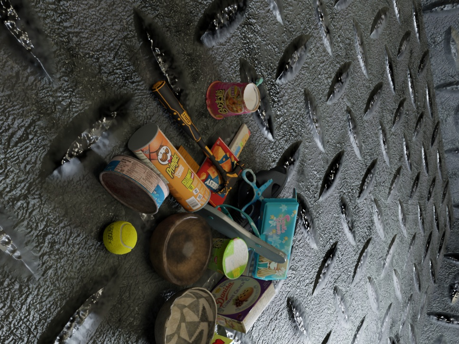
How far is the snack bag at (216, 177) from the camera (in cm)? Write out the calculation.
Edges: (235, 156), (208, 203)
Real size ≈ 13.7 cm
Size in pixels = √((235 − 208)² + (203 − 156)²) = 54 px
Focal length ≈ 440 px
Distance from the camera = focal length × real size / size in pixels = 440 × 13.7 / 54 = 111.6 cm
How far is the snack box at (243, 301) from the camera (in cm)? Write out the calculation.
Edges: (211, 292), (275, 292)
Real size ≈ 16.1 cm
Size in pixels = 275 − 211 = 64 px
Distance from the camera = focal length × real size / size in pixels = 440 × 16.1 / 64 = 110.7 cm
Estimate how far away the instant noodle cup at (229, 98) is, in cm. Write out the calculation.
Edges: (205, 100), (260, 100)
Real size ≈ 13.5 cm
Size in pixels = 260 − 205 = 55 px
Distance from the camera = focal length × real size / size in pixels = 440 × 13.5 / 55 = 108.0 cm
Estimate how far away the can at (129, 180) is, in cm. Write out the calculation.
Edges: (107, 165), (161, 204)
Real size ≈ 12.9 cm
Size in pixels = √((161 − 107)² + (204 − 165)²) = 67 px
Distance from the camera = focal length × real size / size in pixels = 440 × 12.9 / 67 = 84.7 cm
